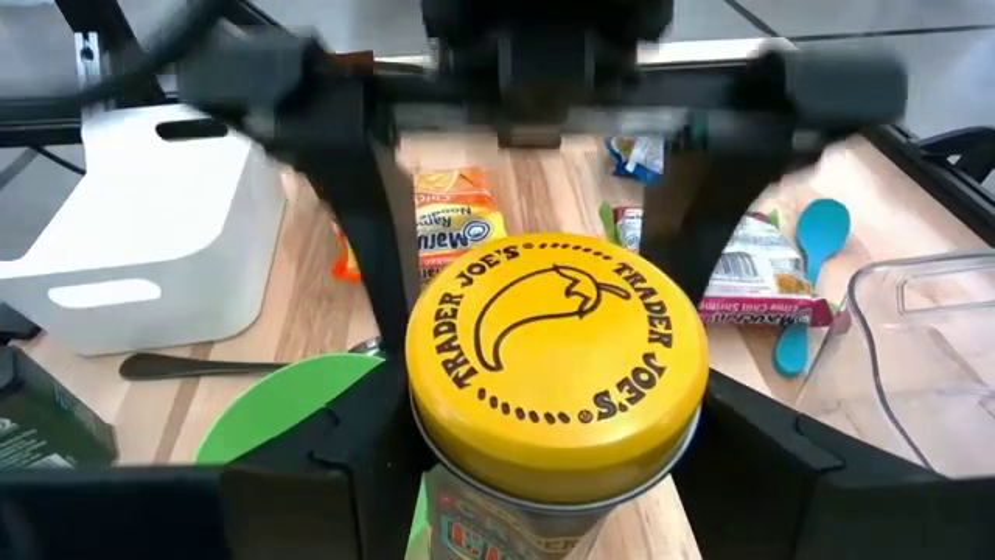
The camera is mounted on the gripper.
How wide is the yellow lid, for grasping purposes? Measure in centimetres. 4.4 centimeters.
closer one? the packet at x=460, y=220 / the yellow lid The yellow lid.
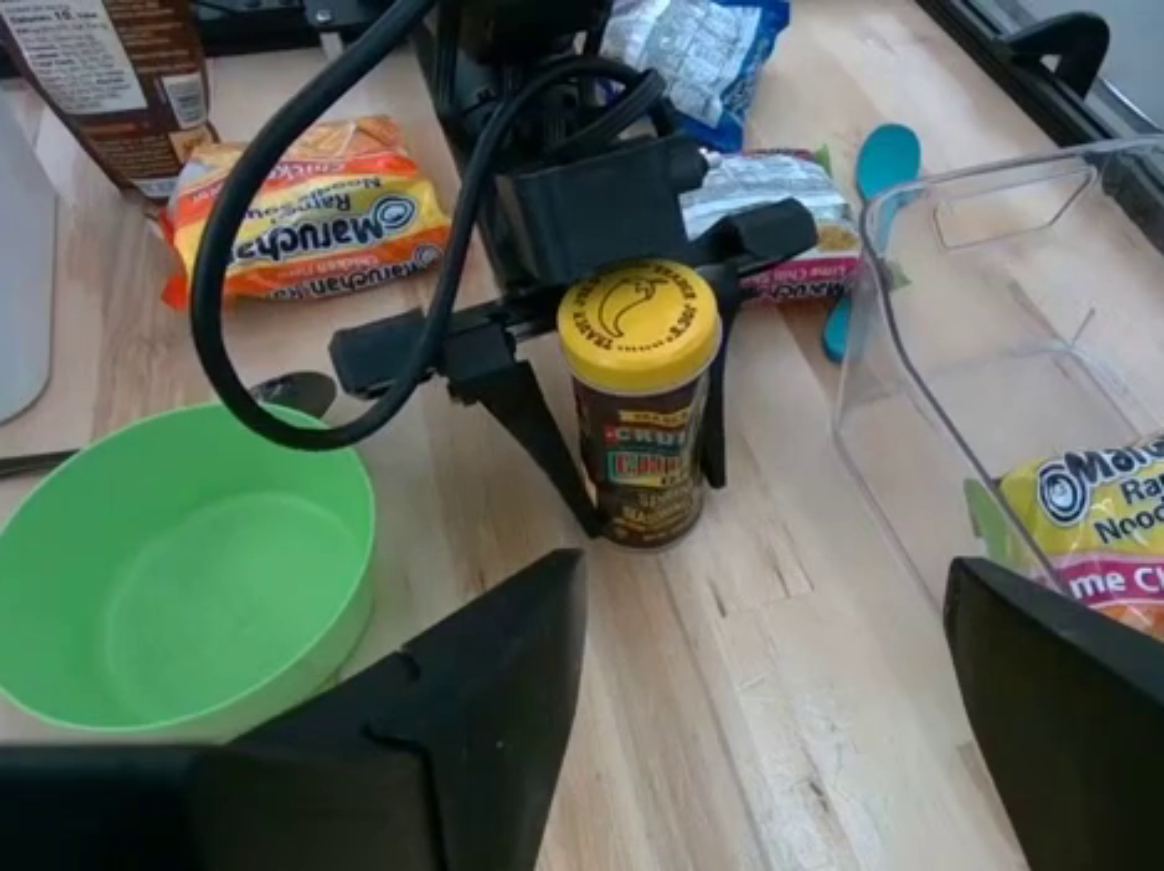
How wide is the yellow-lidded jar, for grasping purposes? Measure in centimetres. 4.1 centimeters.
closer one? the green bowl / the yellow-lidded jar The yellow-lidded jar.
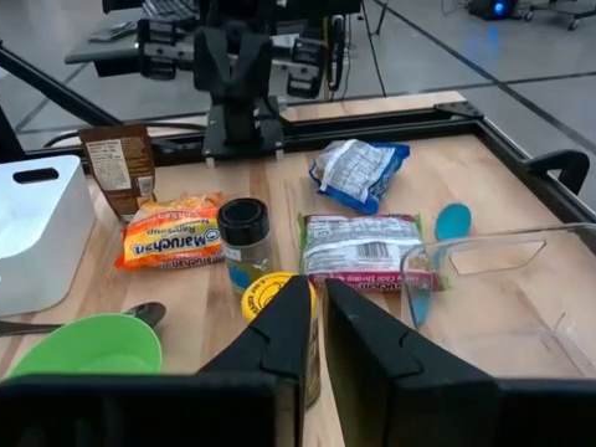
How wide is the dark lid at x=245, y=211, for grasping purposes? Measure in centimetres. 4.1 centimeters.
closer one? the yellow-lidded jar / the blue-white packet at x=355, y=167 The yellow-lidded jar.
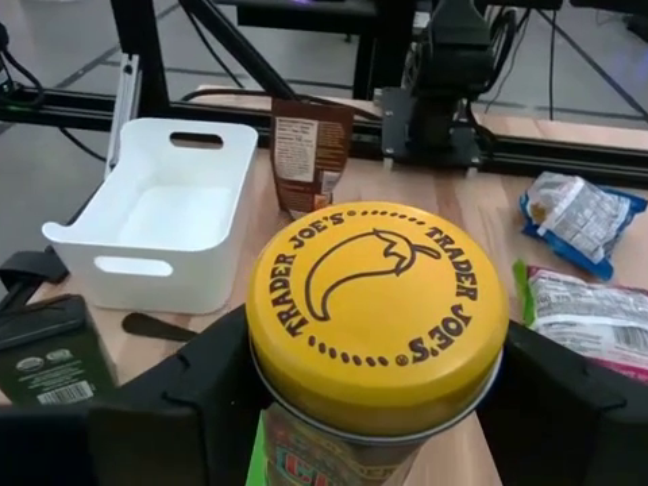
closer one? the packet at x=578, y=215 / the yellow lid The yellow lid.
